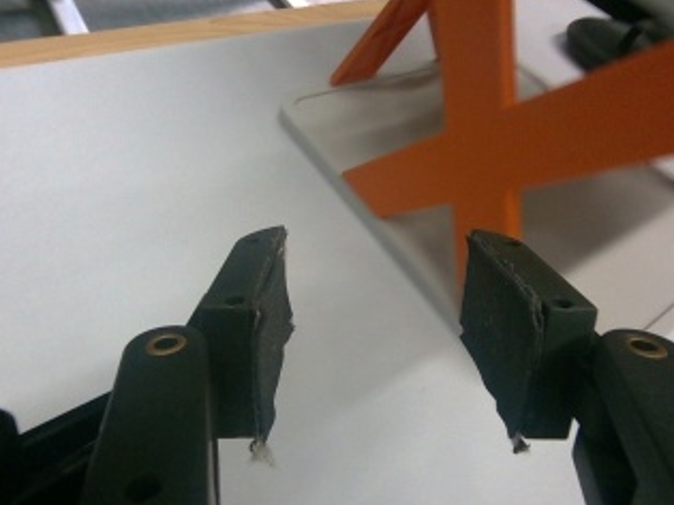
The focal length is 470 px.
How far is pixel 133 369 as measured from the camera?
0.206 feet

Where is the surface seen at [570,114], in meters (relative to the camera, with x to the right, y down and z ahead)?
(0.076, -0.045, 0.150)

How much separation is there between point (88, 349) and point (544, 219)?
0.868 ft

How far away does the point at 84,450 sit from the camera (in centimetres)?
6.1

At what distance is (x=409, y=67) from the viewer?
369 millimetres

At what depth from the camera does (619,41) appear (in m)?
0.447

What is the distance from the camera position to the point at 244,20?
425 millimetres

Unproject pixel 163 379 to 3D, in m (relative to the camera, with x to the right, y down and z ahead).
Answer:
(-0.023, 0.017, 0.061)

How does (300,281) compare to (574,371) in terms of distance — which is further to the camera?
(300,281)

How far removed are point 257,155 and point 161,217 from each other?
75 mm

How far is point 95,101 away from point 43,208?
93 millimetres

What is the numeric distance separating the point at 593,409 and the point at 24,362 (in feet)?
0.696

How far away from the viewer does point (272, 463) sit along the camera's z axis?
0.614ft

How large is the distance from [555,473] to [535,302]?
16.8 cm

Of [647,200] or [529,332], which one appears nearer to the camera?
[529,332]

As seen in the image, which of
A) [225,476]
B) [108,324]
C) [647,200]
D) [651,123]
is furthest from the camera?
[647,200]

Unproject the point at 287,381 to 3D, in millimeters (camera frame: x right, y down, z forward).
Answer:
(-22, 58, 209)

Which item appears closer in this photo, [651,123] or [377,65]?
[651,123]

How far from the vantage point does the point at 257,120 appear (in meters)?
0.314

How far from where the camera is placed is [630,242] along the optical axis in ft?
0.964

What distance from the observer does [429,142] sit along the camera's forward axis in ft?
0.673

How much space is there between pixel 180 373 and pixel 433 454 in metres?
0.167

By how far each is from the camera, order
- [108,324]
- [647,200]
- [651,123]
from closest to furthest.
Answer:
[651,123] → [108,324] → [647,200]
